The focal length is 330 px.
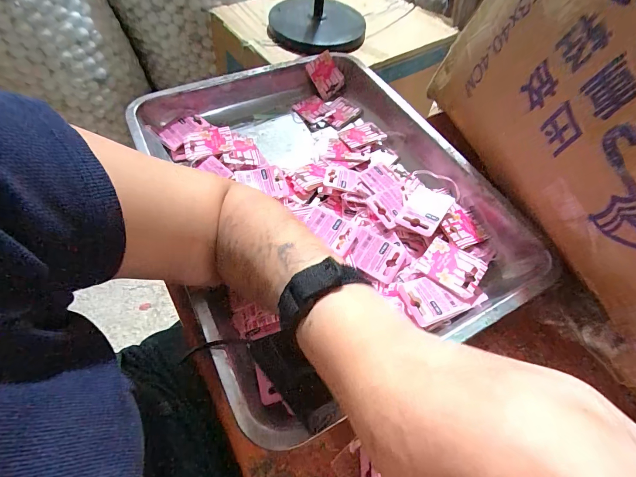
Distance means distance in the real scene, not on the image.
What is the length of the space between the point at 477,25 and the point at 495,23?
1.67 inches

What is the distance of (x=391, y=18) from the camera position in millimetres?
1192

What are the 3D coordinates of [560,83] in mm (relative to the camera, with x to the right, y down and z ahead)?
(208, -133, 279)

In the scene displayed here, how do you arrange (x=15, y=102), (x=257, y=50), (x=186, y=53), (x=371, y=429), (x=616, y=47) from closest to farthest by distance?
(x=371, y=429) → (x=15, y=102) → (x=616, y=47) → (x=257, y=50) → (x=186, y=53)

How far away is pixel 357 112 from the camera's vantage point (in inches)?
19.87

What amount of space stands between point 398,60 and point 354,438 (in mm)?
1062

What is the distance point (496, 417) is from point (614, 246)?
24.3 centimetres

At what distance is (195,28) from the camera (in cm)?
118.4

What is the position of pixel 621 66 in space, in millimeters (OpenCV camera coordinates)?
(217, -123, 233)

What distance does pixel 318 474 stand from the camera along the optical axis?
26.0cm

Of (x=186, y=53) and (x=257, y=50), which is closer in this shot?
(x=257, y=50)

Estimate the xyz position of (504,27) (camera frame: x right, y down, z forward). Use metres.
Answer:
(0.192, -0.218, 0.336)

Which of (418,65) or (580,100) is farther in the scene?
(418,65)

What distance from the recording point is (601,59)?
0.804ft

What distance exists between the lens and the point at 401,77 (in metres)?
1.079

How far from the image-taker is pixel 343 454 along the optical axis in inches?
10.42

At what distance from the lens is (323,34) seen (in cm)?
102.1

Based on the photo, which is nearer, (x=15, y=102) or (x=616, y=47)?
(x=15, y=102)

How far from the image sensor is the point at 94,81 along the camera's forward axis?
3.283 feet

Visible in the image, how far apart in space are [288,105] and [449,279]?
35.1cm

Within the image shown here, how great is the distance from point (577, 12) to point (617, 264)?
20.1 centimetres

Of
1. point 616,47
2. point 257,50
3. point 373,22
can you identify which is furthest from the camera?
point 373,22

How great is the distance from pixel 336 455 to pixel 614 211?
288 mm
